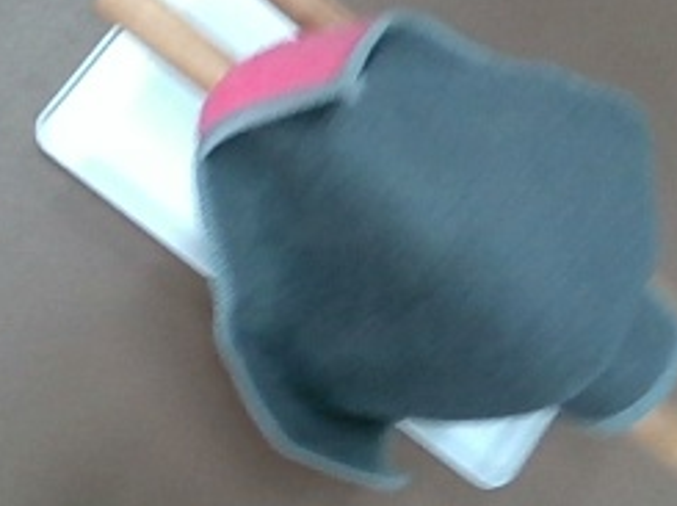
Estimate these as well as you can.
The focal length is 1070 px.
Side to side, the width of the towel is about 13 cm.
The photo places the towel at a depth of 29 cm.
